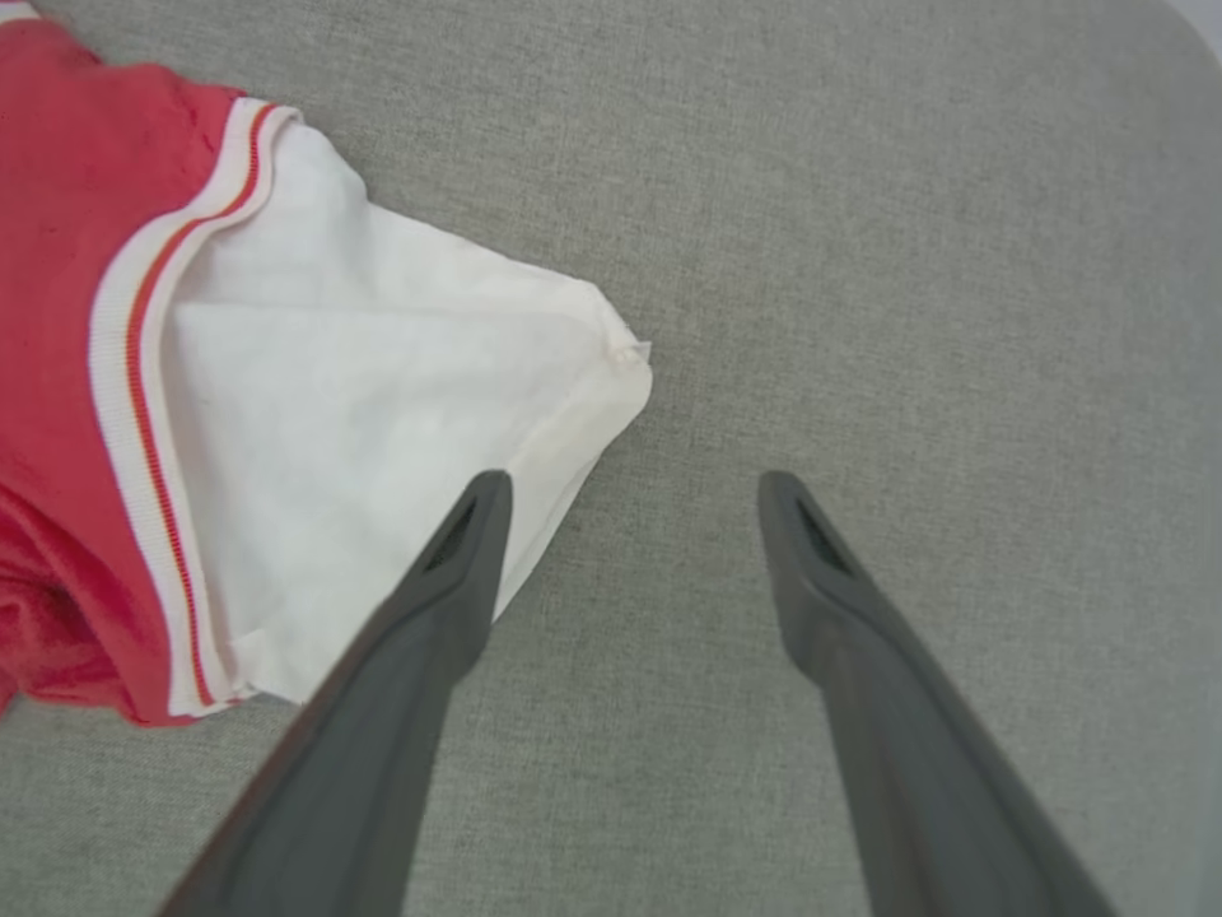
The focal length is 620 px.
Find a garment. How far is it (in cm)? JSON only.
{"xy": [177, 373], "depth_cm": 13.7}
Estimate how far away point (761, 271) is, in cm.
19.7
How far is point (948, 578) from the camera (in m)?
0.20
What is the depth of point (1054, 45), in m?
0.24
